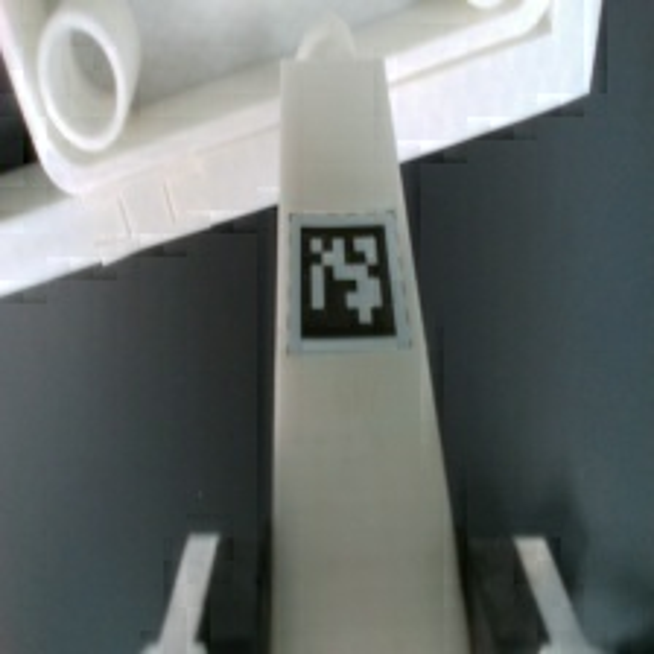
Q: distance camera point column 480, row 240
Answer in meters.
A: 0.262 m.
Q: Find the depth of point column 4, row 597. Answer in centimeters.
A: 33.2 cm.
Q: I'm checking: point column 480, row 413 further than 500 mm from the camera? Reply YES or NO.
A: NO.
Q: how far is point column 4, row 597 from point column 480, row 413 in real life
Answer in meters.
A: 0.346 m.
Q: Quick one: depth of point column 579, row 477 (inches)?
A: 13.5 in.
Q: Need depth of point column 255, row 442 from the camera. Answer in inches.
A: 11.9 in.
